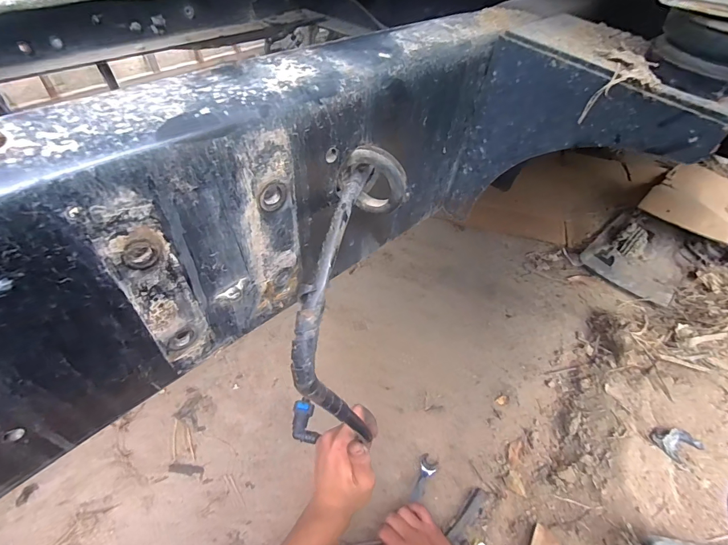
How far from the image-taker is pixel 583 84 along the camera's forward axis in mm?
243

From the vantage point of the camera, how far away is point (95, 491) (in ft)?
2.25

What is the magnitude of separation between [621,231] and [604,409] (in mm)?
699

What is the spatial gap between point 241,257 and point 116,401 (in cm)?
11.3

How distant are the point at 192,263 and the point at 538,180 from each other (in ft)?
4.18

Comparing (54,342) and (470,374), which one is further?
(470,374)

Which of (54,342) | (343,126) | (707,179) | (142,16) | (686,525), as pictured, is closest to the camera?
(54,342)

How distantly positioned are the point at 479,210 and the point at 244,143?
3.779ft

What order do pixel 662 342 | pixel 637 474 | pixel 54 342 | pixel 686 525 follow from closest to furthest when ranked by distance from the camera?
pixel 54 342 < pixel 686 525 < pixel 637 474 < pixel 662 342

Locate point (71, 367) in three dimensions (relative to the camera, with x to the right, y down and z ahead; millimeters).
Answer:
(-145, 47, 188)

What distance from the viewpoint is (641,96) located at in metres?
0.22

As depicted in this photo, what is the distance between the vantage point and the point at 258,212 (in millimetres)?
217

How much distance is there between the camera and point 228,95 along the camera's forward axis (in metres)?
0.18

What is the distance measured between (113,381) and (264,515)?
1.907ft

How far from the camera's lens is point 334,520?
0.40 metres

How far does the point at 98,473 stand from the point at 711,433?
114.2 centimetres

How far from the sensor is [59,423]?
20.4 cm

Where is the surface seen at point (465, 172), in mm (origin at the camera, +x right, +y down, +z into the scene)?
(92, -92, 347)

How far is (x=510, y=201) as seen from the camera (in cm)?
124.0

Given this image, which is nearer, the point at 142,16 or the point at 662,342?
the point at 142,16

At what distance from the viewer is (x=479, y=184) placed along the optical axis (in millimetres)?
341

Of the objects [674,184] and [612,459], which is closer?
[612,459]

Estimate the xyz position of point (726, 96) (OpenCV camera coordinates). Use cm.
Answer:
(19.5, -9.5, 20.4)
